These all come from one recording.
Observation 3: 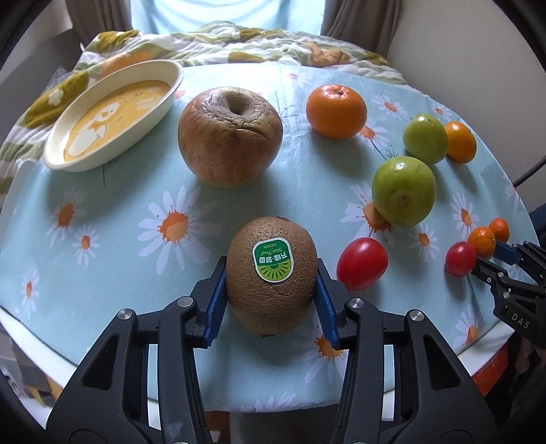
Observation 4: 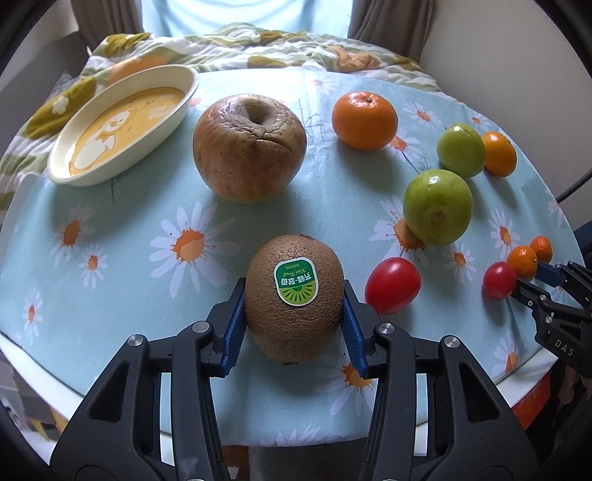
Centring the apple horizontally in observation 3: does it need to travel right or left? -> left
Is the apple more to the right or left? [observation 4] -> right
